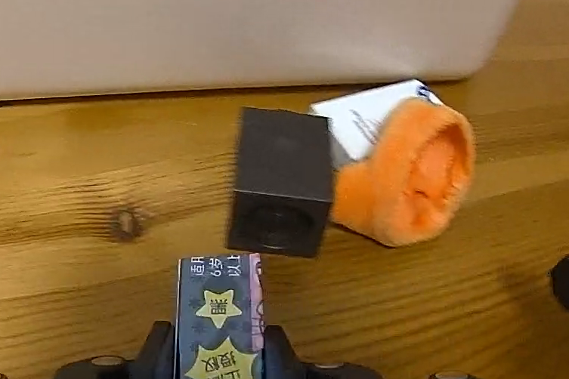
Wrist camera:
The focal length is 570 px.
### If a spotlight crossed the photo starting at the right edge, would it light the orange sock seen at 415,186 after or before lighting the centre?
before

### Which side of the orange sock seen at 415,186 do I nudge, left or right, so it ends up farther from the middle of the image?
left

